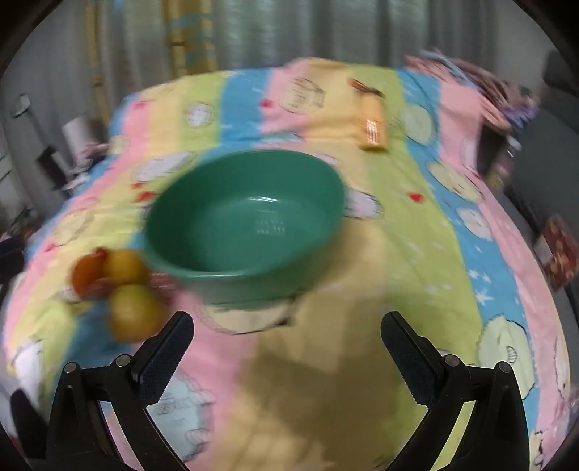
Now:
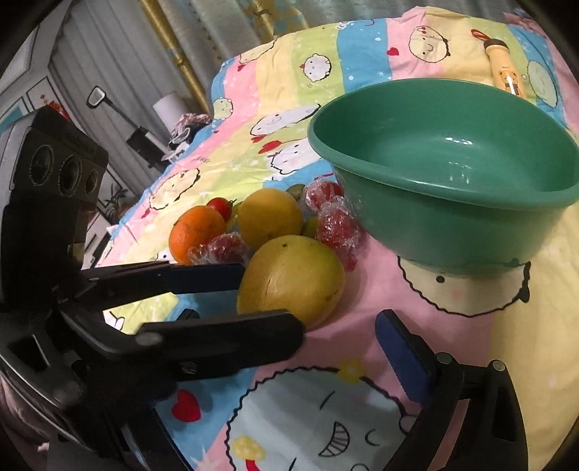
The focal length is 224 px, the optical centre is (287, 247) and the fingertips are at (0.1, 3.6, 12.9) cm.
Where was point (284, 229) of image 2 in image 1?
[133, 278]
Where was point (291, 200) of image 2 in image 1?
[140, 259]
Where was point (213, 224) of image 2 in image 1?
[94, 270]
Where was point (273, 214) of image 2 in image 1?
[127, 267]
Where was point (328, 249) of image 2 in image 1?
[147, 293]
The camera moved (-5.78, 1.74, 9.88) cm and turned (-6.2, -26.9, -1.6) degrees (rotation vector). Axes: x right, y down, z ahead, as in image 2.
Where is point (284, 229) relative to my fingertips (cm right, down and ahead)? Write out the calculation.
Same point in image 1: (133, 278)
Lens distortion: too large to triangulate
Depth ≈ 15.9 cm
Right of the camera = (x − centre x) × depth ÷ focal length = (284 − 287) × 15.9 ÷ 224 = -0.2 cm
Down from the camera = (y − centre y) × depth ÷ focal length = (229 − 247) × 15.9 ÷ 224 = -1.3 cm
Offset = (right, down, depth) − fingertips = (-0.2, -1.3, 15.9) − (0.1, 3.6, 12.9) = (-0.3, -4.9, 3.0) cm
If I closed now, would that point be between the fingertips? no
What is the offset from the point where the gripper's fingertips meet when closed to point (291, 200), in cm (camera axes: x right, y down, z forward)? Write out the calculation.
Same point in image 1: (140, 259)
Lens distortion: too large to triangulate
Depth ≈ 16.5 cm
Right of the camera = (x − centre x) × depth ÷ focal length = (291 − 287) × 16.5 ÷ 224 = 0.3 cm
Down from the camera = (y − centre y) × depth ÷ focal length = (200 − 247) × 16.5 ÷ 224 = -3.5 cm
Offset = (right, down, depth) − fingertips = (0.3, -3.5, 16.5) − (0.1, 3.6, 12.9) = (0.2, -7.1, 3.6) cm
If I closed now, would that point be between the fingertips? no
